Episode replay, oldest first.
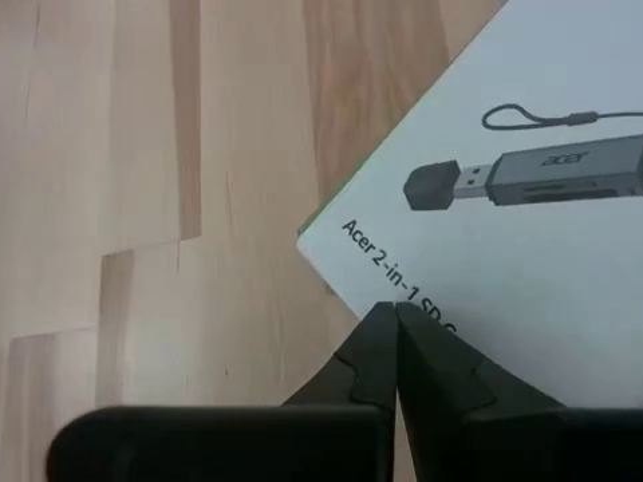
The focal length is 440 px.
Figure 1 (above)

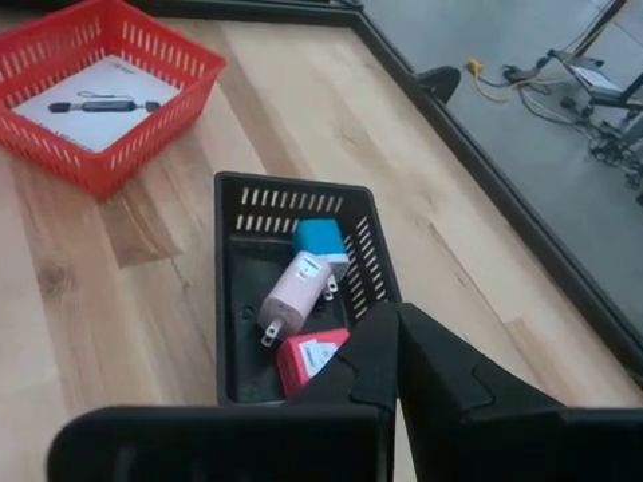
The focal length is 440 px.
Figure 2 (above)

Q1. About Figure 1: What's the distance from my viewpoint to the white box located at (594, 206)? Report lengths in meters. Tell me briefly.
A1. 0.080 m, roughly.

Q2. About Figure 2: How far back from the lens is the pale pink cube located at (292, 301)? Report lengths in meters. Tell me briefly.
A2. Around 0.261 m.

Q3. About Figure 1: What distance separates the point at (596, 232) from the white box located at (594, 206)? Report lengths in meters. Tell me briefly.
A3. Roughly 0.005 m.

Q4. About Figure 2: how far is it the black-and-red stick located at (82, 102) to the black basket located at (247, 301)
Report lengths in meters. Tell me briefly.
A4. About 0.207 m, straight-line.

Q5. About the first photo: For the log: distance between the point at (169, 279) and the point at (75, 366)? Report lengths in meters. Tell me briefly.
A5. Around 0.043 m.

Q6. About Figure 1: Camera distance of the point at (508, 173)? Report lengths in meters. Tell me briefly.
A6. Depth: 0.088 m.

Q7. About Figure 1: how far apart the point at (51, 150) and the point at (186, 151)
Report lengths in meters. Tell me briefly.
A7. Just about 0.061 m.

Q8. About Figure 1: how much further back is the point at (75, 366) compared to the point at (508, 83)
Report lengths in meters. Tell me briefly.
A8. By about 0.054 m.

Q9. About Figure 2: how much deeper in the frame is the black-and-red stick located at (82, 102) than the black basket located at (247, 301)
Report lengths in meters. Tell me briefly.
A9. 0.050 m, approximately.

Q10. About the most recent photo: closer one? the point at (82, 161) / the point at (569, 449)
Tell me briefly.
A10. Pretty sure it's the point at (569, 449).

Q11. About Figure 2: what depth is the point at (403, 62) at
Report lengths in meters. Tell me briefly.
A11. Around 0.544 m.

